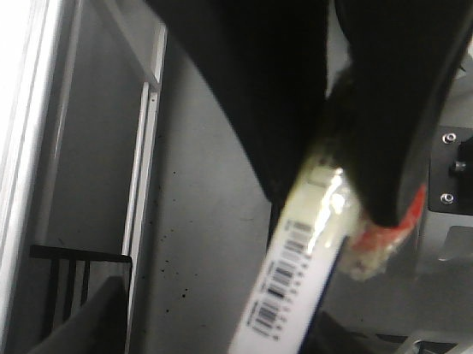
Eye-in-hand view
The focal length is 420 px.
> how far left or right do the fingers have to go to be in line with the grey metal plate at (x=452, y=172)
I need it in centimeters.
right 19.5
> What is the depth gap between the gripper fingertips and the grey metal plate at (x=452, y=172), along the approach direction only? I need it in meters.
0.206
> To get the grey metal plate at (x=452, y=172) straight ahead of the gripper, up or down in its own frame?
down
